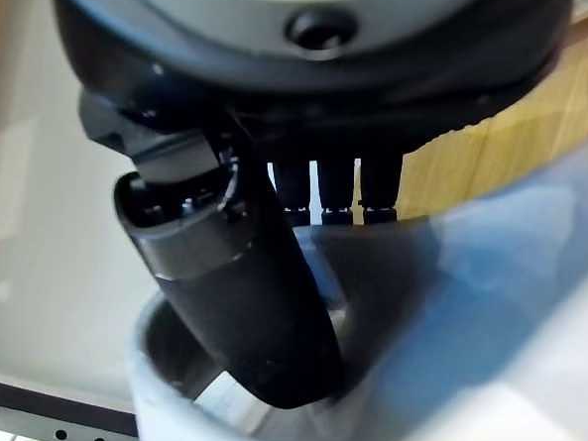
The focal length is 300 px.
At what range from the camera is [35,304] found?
0.803ft

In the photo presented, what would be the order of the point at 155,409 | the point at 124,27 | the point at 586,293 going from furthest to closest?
the point at 586,293 → the point at 155,409 → the point at 124,27

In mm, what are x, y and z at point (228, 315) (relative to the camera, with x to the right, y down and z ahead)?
(-14, 20, 63)

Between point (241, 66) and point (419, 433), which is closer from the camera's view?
point (241, 66)

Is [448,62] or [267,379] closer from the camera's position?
[448,62]

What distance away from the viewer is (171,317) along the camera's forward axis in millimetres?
78

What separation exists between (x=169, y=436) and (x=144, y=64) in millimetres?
71

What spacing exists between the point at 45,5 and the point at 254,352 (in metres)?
0.273

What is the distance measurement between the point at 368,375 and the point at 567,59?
0.596 ft

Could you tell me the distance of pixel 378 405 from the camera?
0.092 metres

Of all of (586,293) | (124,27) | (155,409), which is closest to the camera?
(124,27)

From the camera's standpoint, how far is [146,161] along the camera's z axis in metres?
0.055

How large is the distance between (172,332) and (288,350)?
0.032 m

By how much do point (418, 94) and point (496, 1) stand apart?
1.5 cm

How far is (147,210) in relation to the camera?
0.055m

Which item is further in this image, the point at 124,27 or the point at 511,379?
the point at 511,379

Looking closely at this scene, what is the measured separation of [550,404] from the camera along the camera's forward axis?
0.077 m

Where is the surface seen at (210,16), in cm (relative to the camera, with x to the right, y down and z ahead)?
(-1.1, -2.8, 4.2)

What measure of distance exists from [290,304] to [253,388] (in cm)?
2.9

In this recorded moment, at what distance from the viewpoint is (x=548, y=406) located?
0.250 ft

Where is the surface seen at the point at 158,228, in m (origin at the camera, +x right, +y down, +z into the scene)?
(-0.024, 0.001, 0.053)

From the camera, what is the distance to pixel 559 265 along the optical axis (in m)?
0.099

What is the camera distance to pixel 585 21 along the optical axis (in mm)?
135
